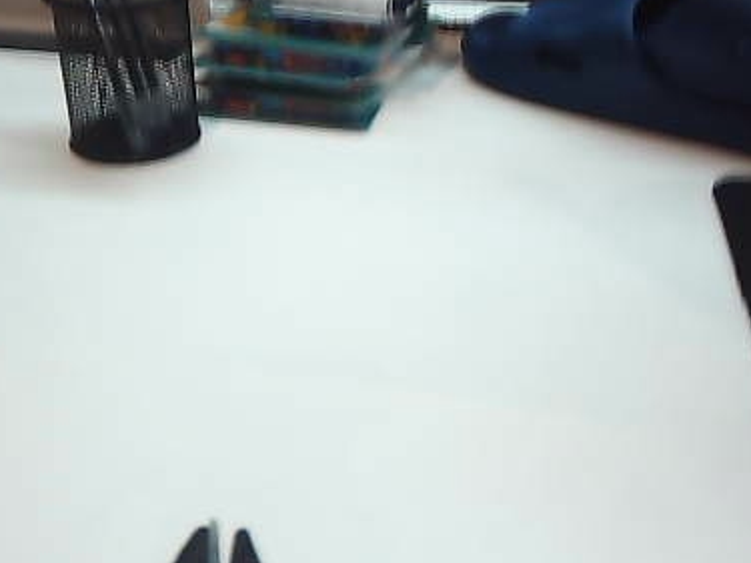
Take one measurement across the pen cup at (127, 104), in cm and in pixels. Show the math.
Physical span ≈ 9.6 cm
Opposite edges: (118, 2), (132, 161)
Span in the image = sqrt((132 - 118)^2 + (161 - 2)^2) = 160 px
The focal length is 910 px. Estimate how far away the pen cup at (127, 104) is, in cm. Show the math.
Depth = focal length * physical span / span in the image = 910 * 9.6 / 160 = 54.6 cm
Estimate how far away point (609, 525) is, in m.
0.299
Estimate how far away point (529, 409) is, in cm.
34.8
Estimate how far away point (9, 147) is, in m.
0.575
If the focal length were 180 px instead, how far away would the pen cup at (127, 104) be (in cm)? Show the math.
Depth = focal length * physical span / span in the image = 180 * 9.6 / 160 = 10.8 cm
